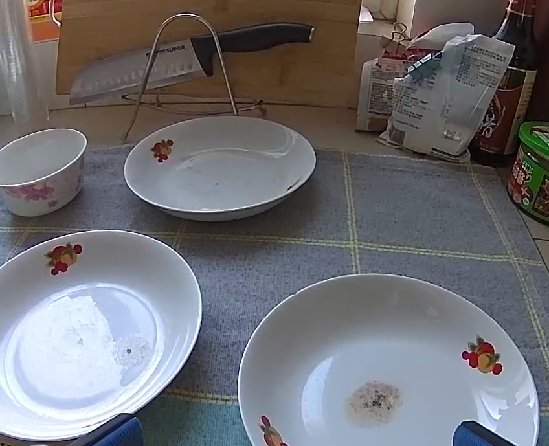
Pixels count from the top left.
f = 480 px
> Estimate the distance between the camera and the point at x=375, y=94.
56.0cm.
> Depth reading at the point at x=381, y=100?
56.2cm.
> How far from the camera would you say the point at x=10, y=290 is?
33.2cm.
